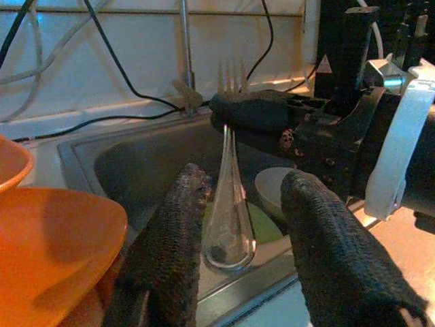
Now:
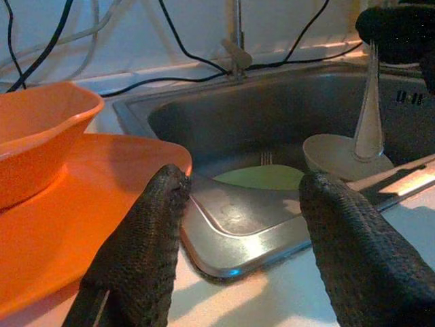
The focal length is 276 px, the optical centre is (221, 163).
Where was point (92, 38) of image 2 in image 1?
[35, 78]
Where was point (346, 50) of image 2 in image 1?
[292, 86]
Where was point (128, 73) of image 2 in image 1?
[77, 111]
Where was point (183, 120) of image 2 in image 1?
[134, 160]
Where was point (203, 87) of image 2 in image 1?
[156, 125]
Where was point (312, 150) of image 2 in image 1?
[265, 186]
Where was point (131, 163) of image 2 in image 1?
[65, 222]
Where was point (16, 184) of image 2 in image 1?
out of view
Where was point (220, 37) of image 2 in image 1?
[171, 76]
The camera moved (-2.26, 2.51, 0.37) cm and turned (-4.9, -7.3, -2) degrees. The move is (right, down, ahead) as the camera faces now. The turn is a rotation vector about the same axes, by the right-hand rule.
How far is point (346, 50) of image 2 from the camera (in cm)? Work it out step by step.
Match in image 1: (292, 86)
Lens distortion: small
Without the rotation = (292, 86) rotated by (4.9, 7.3, 2) degrees = (337, 59)
Disparity in x = 337 − 346 = -9 px, too small to triangulate
Depth ≈ 72.7 cm
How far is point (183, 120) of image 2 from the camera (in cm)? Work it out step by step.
Match in image 1: (134, 160)
Lens distortion: small
Without the rotation = (134, 160) rotated by (4.9, 7.3, 2) degrees = (172, 134)
Disparity in y = 134 − 120 = 14 px
Pixels from centre = 134 − 163 = -29 px
Depth = (focal length × move down − pixels from centre × move ahead) / disparity = (276 × 2.51 − (-29) × 0.37) / 14 = (692.76 − (-10.73)) / 14 = 703.49 / 14 = 50.2 cm
